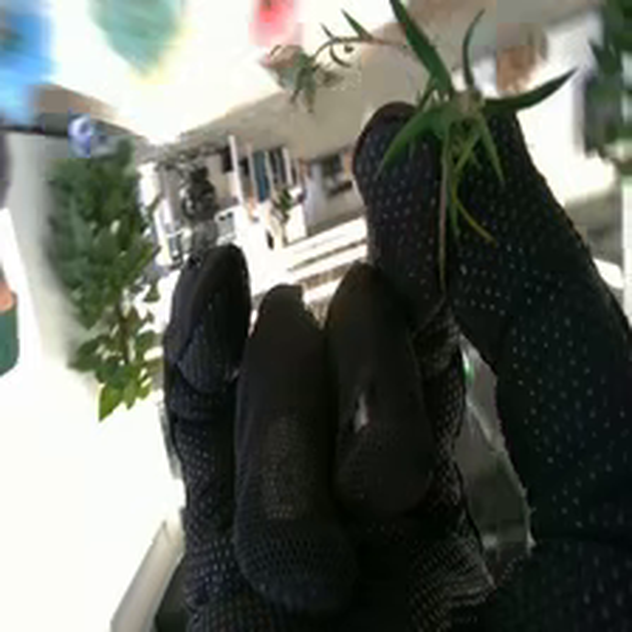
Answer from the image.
> Need depth of point x=26, y=328 from the camera. Tell me briefly.
2.30 m from the camera.
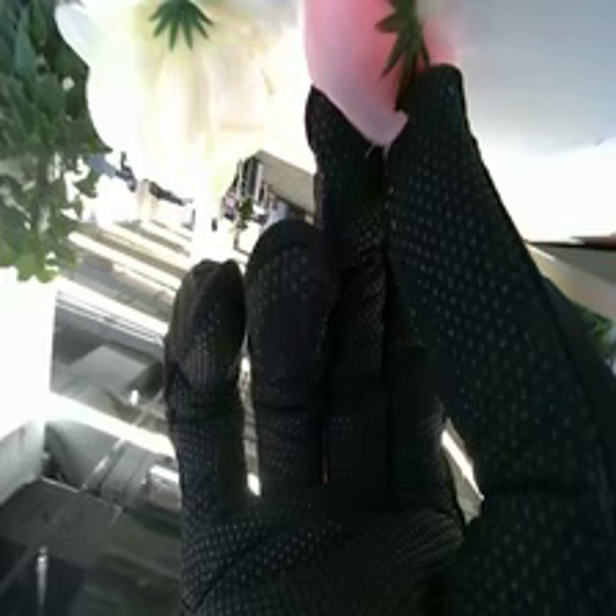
> Need depth of point x=31, y=81 from the camera. Tell me briefly.
2.15 m from the camera.
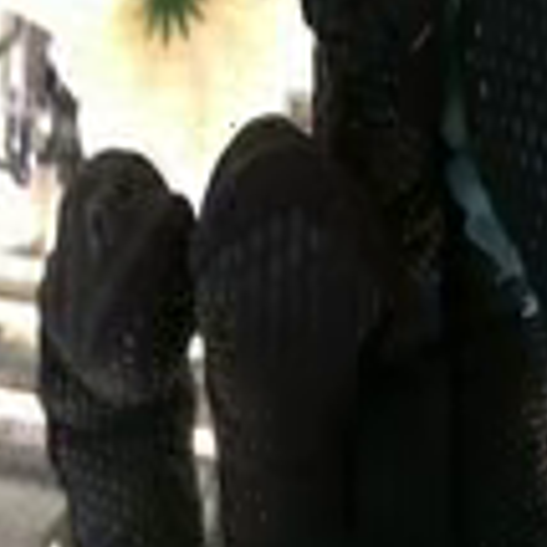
> Need depth of point x=166, y=135 from the camera. Tell me briefly.
0.16 m from the camera.
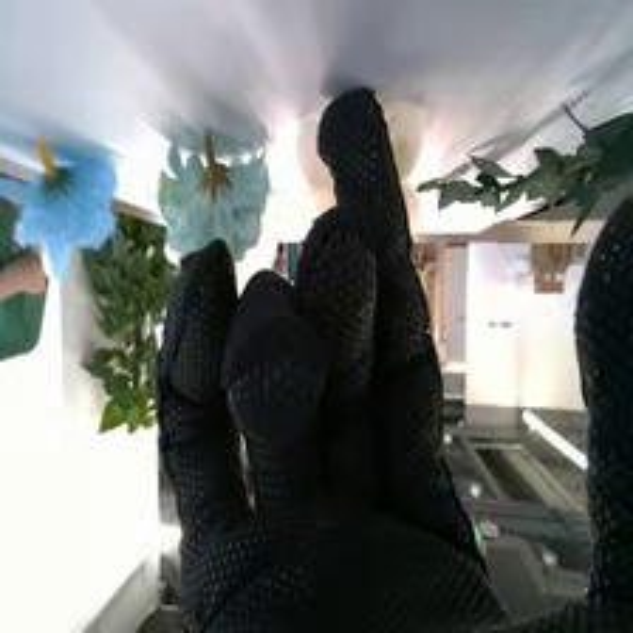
> Need depth of the blue flower @ x=69, y=204 from the camera. Tell me briefly.
0.14 m from the camera.
